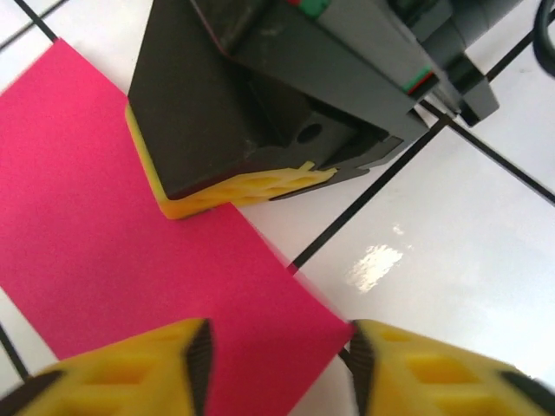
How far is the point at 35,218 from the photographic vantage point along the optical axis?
14.8 cm

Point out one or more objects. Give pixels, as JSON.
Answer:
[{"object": "paper", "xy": [103, 226]}]

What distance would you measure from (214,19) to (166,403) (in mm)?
61

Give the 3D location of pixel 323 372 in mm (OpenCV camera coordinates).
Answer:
(17, 59, 124)

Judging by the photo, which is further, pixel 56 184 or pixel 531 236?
pixel 56 184

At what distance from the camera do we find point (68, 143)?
15.6 cm

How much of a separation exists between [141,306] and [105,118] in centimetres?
8.8

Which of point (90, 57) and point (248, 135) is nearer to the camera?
point (248, 135)

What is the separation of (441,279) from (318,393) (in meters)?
0.062

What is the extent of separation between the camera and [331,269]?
5.31 inches

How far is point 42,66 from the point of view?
0.171 m

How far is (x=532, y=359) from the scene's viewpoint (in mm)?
118

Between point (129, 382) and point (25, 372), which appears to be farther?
point (25, 372)

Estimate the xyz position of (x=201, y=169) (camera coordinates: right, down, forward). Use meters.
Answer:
(-0.017, -0.009, 0.079)

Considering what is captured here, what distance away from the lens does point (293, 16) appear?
0.143 feet

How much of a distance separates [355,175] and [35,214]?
0.138 meters

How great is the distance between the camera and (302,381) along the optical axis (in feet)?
0.388

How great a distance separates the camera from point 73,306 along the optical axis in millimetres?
135
